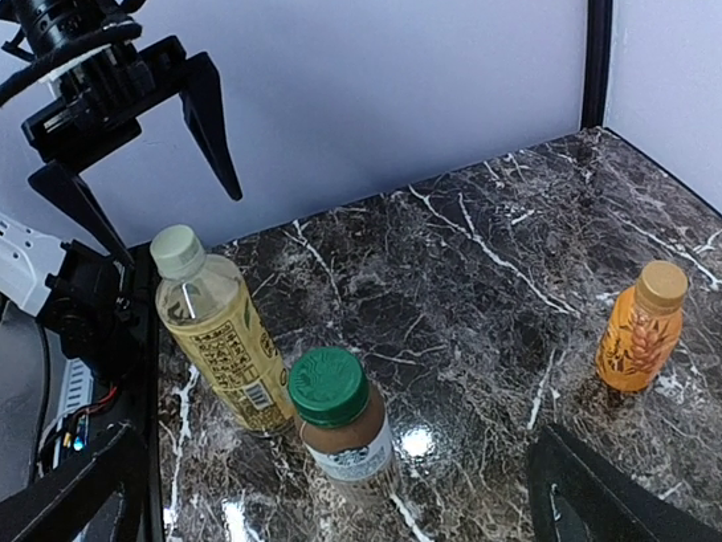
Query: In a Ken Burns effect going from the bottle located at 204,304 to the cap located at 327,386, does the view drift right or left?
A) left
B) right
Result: B
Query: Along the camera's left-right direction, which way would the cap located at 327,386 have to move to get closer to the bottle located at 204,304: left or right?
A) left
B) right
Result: A
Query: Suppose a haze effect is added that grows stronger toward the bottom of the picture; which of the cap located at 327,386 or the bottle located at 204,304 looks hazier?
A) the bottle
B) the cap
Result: B
